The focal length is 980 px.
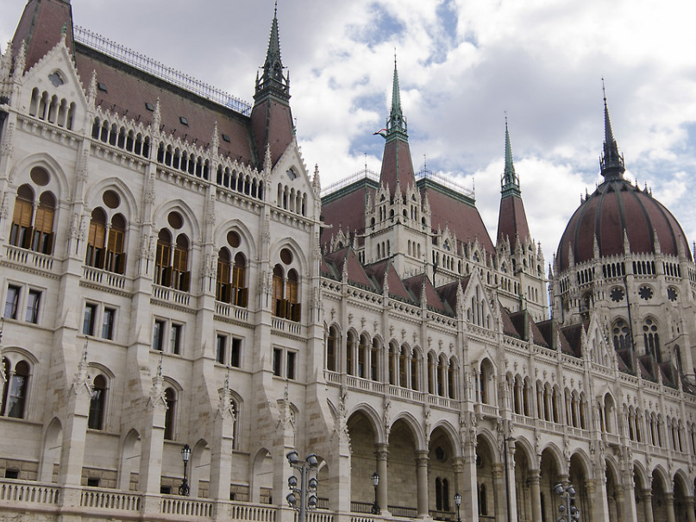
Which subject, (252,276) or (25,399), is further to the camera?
(252,276)

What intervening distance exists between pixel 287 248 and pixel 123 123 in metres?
9.92

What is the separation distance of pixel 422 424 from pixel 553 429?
38.1 ft

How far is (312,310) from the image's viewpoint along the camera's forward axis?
154 feet

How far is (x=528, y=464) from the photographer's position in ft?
188

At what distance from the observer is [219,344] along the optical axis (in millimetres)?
43464

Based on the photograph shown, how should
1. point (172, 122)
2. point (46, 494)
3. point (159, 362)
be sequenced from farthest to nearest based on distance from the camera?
point (172, 122)
point (159, 362)
point (46, 494)

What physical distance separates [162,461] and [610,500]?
3590cm

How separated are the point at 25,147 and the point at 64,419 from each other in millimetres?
11530

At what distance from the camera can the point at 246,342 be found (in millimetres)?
44319

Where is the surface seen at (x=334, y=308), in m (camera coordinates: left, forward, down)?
(0.66, 49.59, 2.40)

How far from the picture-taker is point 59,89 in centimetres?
4131

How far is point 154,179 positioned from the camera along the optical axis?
141 ft

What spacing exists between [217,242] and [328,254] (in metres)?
17.4

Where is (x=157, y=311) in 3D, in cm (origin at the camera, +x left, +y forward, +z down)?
(796, 4143, 213)

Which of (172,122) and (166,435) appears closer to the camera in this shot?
(166,435)

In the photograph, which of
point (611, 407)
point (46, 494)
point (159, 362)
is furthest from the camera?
point (611, 407)

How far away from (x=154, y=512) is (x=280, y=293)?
15.0 m

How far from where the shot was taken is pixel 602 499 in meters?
59.9

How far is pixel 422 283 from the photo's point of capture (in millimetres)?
56566

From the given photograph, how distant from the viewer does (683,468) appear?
69.2 meters

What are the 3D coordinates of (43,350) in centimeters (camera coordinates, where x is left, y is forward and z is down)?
(1144, 3748, 338)

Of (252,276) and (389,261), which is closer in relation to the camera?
(252,276)
